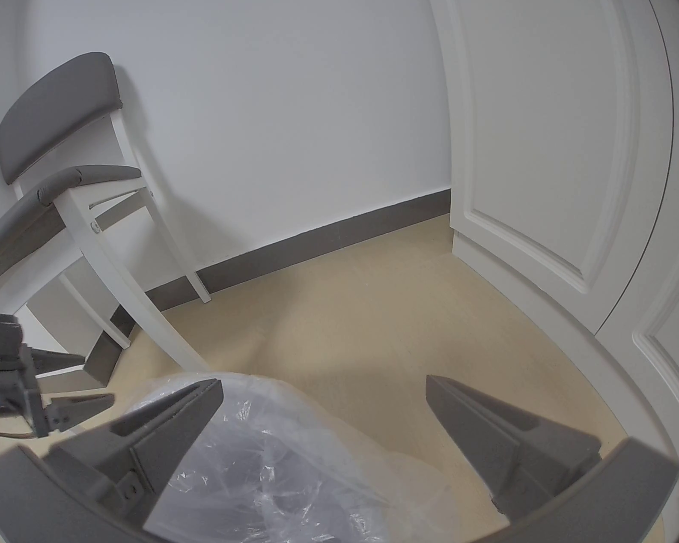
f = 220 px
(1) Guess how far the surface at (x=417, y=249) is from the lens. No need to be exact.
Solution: 64 centimetres
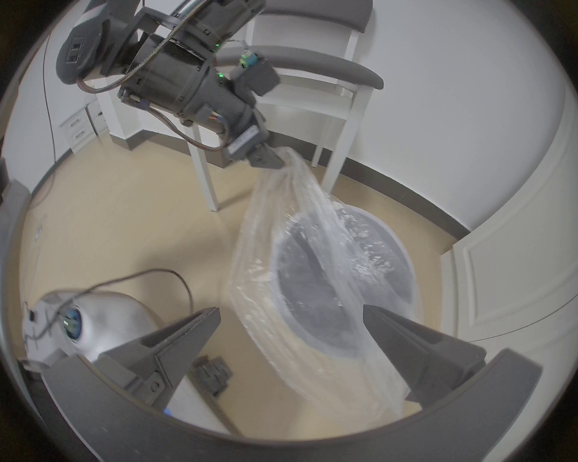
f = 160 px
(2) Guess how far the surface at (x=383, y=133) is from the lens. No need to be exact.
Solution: 50 centimetres
